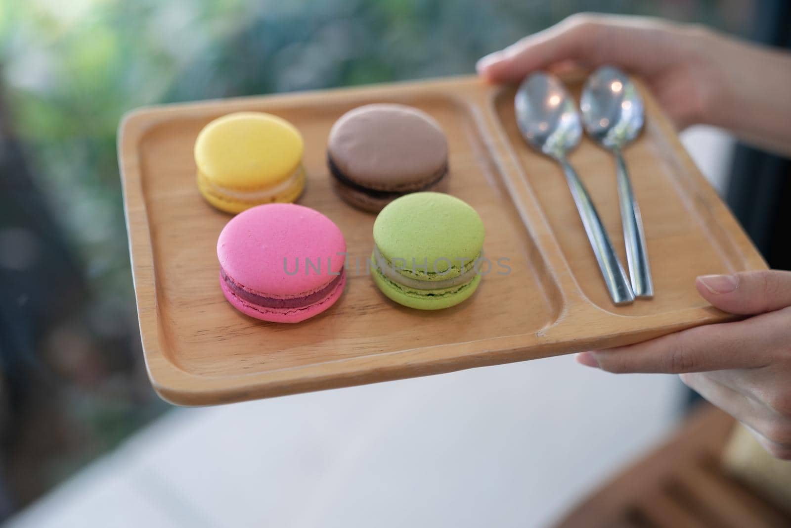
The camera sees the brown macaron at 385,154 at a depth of 41.4 cm.
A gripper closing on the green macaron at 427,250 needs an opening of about 4.3 cm.
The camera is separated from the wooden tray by 38.8 cm.
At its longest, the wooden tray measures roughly 23.2 cm.
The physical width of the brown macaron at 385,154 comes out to 4.7 cm.
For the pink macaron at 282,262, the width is 4.5 cm.
